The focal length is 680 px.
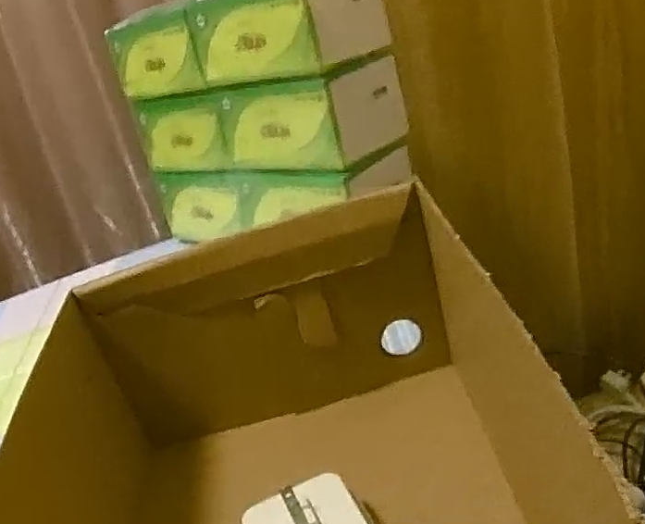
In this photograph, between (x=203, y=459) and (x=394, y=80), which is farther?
(x=394, y=80)

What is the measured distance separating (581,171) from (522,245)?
0.394 ft

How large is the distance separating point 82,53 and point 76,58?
0.064 feet

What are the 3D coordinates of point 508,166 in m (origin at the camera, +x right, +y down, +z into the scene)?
(0.213, -0.117, 0.789)

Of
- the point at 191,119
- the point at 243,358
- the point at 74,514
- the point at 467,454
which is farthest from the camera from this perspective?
the point at 191,119

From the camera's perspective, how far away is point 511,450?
31.3cm

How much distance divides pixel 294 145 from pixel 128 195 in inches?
43.51

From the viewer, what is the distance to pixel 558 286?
86.8 cm

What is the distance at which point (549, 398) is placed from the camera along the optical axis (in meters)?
0.216

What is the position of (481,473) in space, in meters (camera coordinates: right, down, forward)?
(0.085, 0.110, 0.349)

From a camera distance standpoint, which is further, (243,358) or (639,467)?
(639,467)

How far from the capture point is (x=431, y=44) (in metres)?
0.718

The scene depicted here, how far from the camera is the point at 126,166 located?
1.551 meters

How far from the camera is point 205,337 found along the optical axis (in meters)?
0.405

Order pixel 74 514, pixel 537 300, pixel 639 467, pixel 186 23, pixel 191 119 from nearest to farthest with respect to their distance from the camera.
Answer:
1. pixel 74 514
2. pixel 186 23
3. pixel 191 119
4. pixel 639 467
5. pixel 537 300

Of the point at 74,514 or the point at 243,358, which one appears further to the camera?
the point at 243,358

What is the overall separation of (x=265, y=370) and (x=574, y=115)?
0.547m

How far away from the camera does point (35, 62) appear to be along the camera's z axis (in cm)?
143.1

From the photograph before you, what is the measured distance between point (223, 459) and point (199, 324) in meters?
0.086

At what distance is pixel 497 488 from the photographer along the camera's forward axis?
0.337 metres

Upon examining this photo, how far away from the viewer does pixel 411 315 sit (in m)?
0.417

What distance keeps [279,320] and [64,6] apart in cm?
126.7

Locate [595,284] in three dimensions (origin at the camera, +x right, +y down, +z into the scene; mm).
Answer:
(362, 20, 880)
